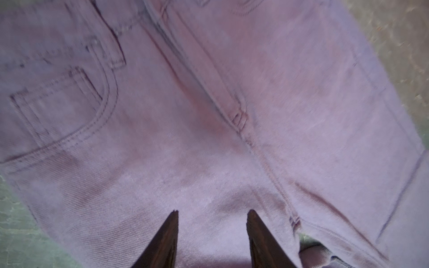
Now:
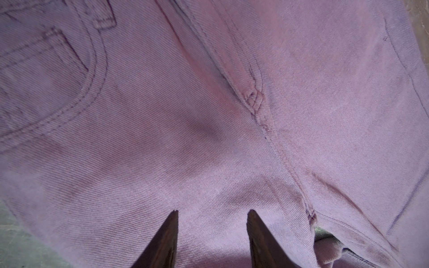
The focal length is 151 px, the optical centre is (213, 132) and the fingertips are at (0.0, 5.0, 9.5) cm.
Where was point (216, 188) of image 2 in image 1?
[208, 197]
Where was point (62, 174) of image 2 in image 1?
[77, 183]
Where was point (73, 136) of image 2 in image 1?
[87, 151]
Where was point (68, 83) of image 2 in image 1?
[86, 109]
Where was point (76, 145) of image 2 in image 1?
[90, 159]
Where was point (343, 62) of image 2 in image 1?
[318, 85]
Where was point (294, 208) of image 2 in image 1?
[278, 215]
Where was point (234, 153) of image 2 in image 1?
[223, 165]
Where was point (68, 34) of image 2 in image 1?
[88, 72]
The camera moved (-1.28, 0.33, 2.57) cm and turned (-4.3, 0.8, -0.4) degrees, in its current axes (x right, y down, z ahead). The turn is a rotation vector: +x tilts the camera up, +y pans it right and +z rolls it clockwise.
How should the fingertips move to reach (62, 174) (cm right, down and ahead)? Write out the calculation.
In image 1: (77, 183)
Lens distortion: small
With the camera's turn undone = (77, 183) rotated by (4.3, -0.8, 0.4) degrees = (76, 170)
Disparity in x = 76 - 62 = 14 px
Pixels from centre = 76 - 213 = -137 px
Depth = (focal length × move right - pixels from centre × move ahead) / disparity = (151 × (-1.28) - (-137) × 2.57) / 14 = (-193.28 - (-352.09)) / 14 = 158.81 / 14 = 11.3 cm
Right of the camera ≈ -11.4 cm
Down from the camera ≈ 2.9 cm
From the fingertips = (right, down, depth) - fingertips = (-11.4, 2.9, 11.3) - (0.0, 5.0, 9.5) = (-11.4, -2.1, 1.8) cm
If I closed now, would that point be between the fingertips? no
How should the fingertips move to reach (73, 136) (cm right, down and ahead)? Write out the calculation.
In image 1: (87, 151)
Lens distortion: small
With the camera's turn undone = (87, 151) rotated by (4.3, -0.8, 0.4) degrees = (84, 139)
Disparity in x = 84 - 73 = 11 px
Pixels from centre = 84 - 213 = -129 px
Depth = (focal length × move right - pixels from centre × move ahead) / disparity = (151 × (-1.28) - (-129) × 2.57) / 11 = (-193.28 - (-331.53)) / 11 = 138.25 / 11 = 12.6 cm
Right of the camera = (x - centre x) × depth / focal length = (73 - 213) × 12.6 / 151 = -11.7 cm
Down from the camera = (y - centre y) × depth / focal length = (136 - 132) × 12.6 / 151 = 0.3 cm
From the fingertips = (right, down, depth) - fingertips = (-11.7, 0.3, 12.6) - (0.0, 5.0, 9.5) = (-11.7, -4.7, 3.1) cm
If I closed now, would that point be between the fingertips? no
